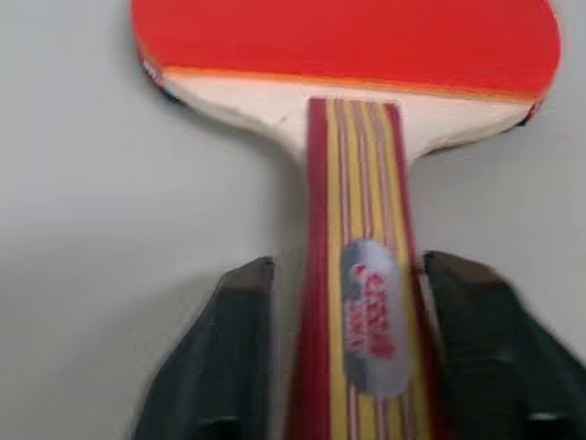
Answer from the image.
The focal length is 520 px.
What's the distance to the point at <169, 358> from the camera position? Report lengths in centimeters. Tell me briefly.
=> From where the picture was taken, the point at <169, 358> is about 7 cm away.
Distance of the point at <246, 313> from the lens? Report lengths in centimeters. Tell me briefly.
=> From where the picture was taken, the point at <246, 313> is about 7 cm away.
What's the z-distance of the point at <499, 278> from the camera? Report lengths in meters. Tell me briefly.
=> The point at <499, 278> has a depth from the camera of 0.08 m.
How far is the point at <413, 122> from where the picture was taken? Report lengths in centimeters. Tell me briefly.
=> The z-distance from the camera to the point at <413, 122> is 13 cm.
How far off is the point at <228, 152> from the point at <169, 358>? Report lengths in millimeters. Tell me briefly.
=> The point at <228, 152> lies at a distance from the point at <169, 358> of about 85 mm.
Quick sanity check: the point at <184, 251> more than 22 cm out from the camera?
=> Nope
